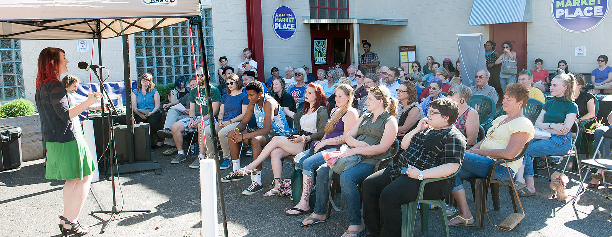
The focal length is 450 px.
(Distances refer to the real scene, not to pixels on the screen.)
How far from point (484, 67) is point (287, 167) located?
620 cm

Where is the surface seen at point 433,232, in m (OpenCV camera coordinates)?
(1.04, 0.92, 3.64)

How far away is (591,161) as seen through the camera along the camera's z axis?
3.91 meters

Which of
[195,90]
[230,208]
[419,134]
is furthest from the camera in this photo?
[195,90]

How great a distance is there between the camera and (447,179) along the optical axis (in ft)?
10.8

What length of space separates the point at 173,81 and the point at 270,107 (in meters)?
5.40

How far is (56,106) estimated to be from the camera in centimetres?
353

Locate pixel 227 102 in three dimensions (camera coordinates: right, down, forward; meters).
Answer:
(-1.11, -0.22, 6.29)

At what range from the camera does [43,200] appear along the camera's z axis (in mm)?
4797

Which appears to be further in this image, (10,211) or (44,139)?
(10,211)

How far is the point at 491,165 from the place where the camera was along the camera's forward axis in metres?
3.62

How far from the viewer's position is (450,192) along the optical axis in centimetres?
331

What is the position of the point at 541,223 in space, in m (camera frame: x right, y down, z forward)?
(1.95, 0.87, 3.70)

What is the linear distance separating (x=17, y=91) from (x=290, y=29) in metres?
6.30

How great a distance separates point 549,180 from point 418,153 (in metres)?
2.34

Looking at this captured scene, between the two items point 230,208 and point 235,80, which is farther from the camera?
point 235,80

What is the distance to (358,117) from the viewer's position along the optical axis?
175 inches

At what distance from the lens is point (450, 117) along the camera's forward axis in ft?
10.9

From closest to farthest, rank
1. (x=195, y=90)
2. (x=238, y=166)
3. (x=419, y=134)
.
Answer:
1. (x=419, y=134)
2. (x=238, y=166)
3. (x=195, y=90)

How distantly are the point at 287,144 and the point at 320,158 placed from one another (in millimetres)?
671

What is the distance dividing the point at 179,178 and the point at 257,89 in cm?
147

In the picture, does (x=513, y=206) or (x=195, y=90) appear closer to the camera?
(x=513, y=206)

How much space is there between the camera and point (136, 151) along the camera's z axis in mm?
6211
